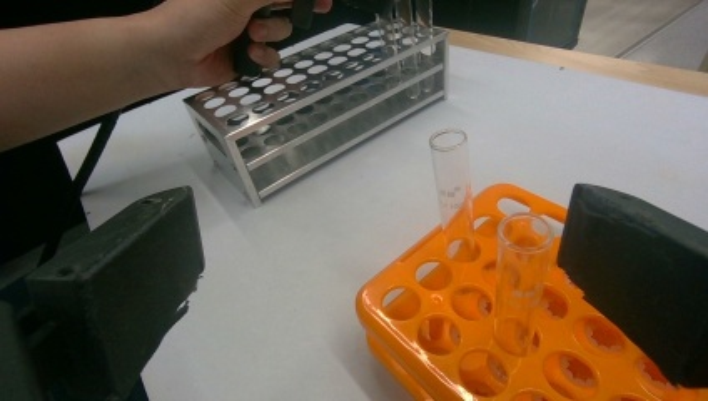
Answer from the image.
Prompt: Depth estimate for the surface at x=17, y=264, please. In m, please.
Response: 1.204 m or so.

Prompt: Is an orange rack visible? (Y/N)
Response: Y.

